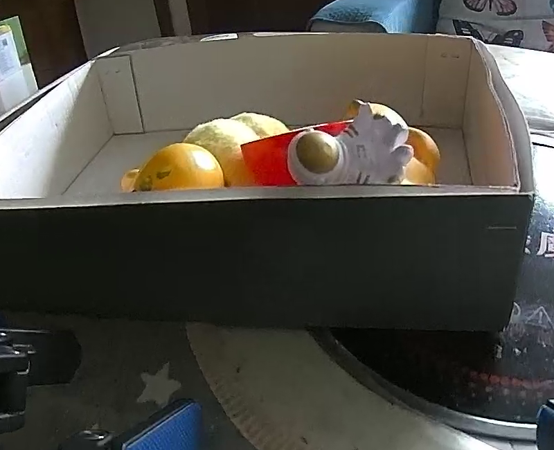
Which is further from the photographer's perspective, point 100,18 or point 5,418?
point 100,18

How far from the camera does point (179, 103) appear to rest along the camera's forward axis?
37.4 centimetres

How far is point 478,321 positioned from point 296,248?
0.263 ft

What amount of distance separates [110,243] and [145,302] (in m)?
0.04

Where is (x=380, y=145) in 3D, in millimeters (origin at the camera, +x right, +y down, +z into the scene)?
(36, -28, 179)

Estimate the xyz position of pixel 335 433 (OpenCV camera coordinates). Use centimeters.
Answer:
(2.0, 7.5, 17.5)

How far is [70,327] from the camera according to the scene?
24.1cm

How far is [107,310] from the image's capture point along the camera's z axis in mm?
237

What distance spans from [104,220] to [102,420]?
0.08 meters

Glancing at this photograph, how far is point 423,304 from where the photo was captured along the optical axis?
19.4 centimetres

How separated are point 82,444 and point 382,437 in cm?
11.9

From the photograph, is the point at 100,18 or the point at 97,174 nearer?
the point at 97,174

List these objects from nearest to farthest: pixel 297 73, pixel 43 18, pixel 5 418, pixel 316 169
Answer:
pixel 5 418
pixel 316 169
pixel 297 73
pixel 43 18

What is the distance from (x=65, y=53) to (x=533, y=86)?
2.85 metres

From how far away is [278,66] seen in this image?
34.3 centimetres

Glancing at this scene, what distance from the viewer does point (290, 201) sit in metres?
0.17

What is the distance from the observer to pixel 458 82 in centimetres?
31.6

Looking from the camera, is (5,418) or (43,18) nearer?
(5,418)

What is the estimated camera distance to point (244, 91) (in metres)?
0.36

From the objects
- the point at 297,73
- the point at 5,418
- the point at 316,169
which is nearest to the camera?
the point at 5,418

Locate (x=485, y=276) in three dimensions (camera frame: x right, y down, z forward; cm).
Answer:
(7.7, 1.8, 17.9)

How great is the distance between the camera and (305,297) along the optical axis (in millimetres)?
205

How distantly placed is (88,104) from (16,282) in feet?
0.56
